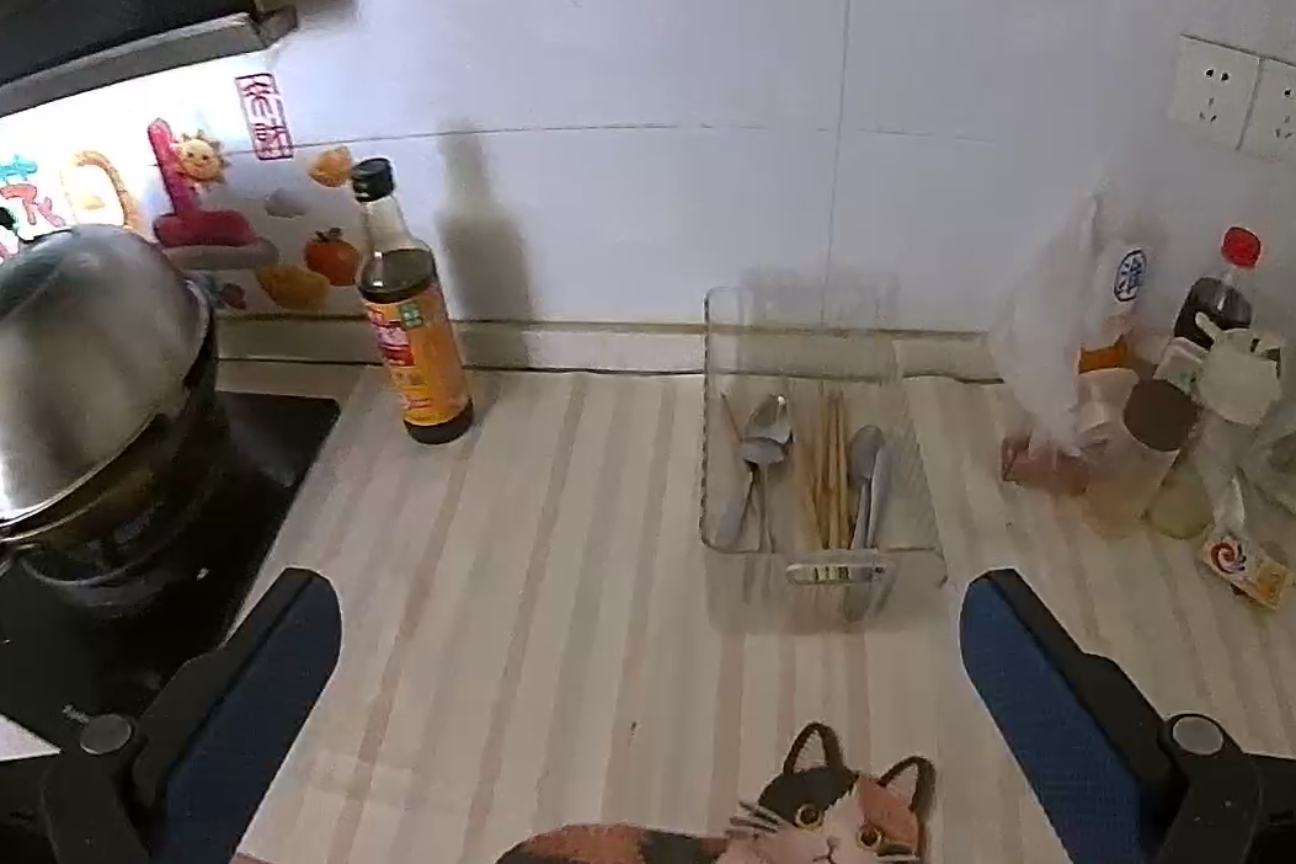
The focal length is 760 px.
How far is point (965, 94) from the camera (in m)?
0.480
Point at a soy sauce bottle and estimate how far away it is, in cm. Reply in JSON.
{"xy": [396, 281], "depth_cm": 52.1}
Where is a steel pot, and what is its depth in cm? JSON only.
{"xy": [75, 353], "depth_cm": 41.1}
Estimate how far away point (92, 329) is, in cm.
42.5
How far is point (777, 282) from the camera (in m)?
0.608
